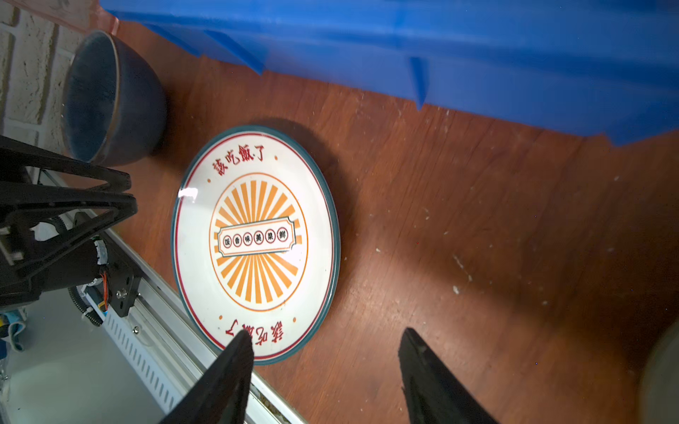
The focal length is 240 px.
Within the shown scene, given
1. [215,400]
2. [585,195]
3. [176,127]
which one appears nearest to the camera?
[215,400]

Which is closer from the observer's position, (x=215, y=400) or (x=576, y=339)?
(x=215, y=400)

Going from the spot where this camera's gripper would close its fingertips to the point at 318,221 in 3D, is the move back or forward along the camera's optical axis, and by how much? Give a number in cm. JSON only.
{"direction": "forward", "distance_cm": 10.1}

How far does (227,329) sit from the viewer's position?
23.0 centimetres

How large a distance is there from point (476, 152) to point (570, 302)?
0.317ft

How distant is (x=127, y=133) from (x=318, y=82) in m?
0.211

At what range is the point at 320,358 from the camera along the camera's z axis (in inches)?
8.06

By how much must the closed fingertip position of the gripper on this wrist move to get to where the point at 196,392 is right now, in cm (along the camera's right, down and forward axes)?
(-3.4, -0.3, -3.0)

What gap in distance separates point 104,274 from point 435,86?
0.460 m

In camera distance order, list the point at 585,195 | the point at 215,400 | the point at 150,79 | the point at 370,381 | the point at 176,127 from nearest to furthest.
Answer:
the point at 215,400
the point at 585,195
the point at 370,381
the point at 150,79
the point at 176,127

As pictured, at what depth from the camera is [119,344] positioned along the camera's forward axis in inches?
13.44

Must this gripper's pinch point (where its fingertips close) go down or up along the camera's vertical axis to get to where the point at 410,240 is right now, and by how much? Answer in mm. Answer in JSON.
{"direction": "up", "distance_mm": 27}

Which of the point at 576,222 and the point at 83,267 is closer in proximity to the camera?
the point at 576,222

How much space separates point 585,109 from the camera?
0.339 feet

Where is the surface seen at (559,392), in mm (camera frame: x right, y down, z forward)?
(135, 100, 137)

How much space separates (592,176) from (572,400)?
119 mm

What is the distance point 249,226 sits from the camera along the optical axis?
0.234 meters

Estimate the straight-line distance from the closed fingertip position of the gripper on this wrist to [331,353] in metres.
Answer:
0.125

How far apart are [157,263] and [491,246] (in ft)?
1.201

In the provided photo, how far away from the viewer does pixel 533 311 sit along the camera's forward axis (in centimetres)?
14.3

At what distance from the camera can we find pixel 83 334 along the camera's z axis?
393mm

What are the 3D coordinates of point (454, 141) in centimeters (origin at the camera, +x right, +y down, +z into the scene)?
(8.9, -4.2, 16.3)

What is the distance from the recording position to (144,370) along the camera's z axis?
1.025ft

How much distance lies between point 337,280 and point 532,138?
0.527 ft

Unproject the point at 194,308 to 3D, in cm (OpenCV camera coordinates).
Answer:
(-13.4, 9.8, 24.4)

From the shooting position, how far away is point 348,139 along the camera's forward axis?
0.198 m

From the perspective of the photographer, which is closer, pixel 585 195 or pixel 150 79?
pixel 585 195
